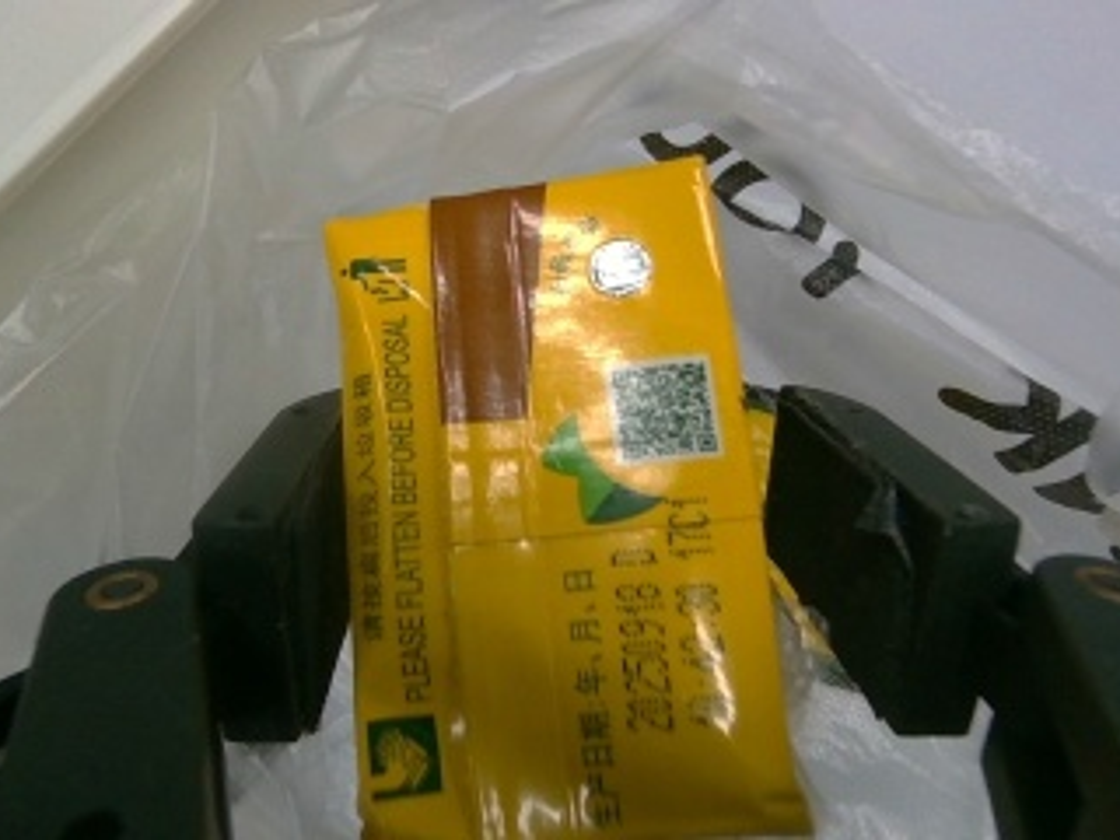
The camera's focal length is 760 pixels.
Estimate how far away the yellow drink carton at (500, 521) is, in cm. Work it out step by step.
Physical span ≈ 3.8 cm
Endpoints: (347, 538), (765, 493)
Apparent span = √((765 − 347)² + (538 − 493)²) = 420 px
Depth = focal length × physical span / apparent span = 760 × 3.8 / 420 = 6.9 cm
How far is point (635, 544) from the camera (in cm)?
6.8
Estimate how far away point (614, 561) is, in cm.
6.8
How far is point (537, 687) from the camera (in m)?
0.067
